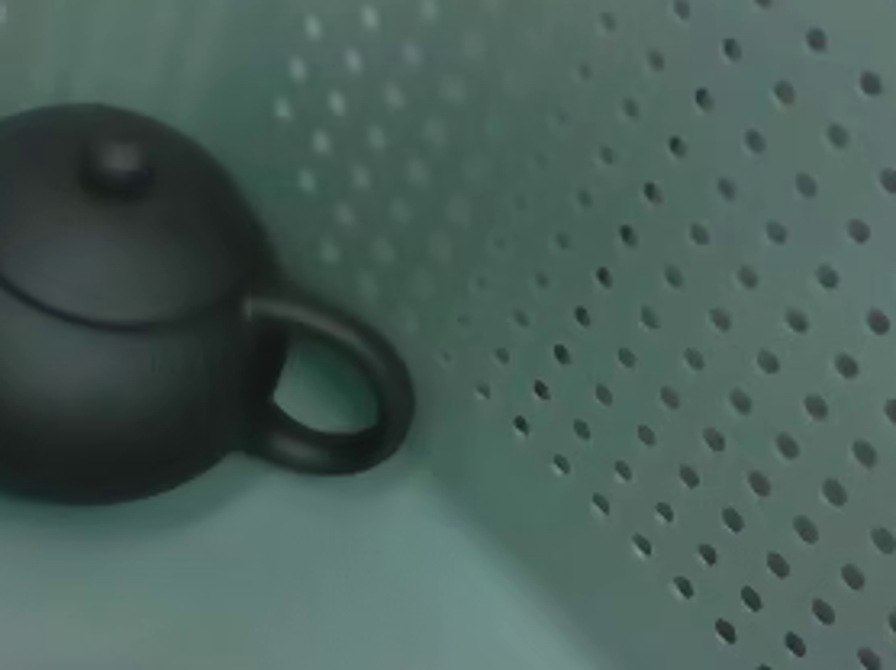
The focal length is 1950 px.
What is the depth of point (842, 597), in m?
0.313
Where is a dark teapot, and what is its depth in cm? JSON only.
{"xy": [75, 310], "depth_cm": 33.3}
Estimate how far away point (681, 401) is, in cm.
32.3
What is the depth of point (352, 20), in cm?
34.6
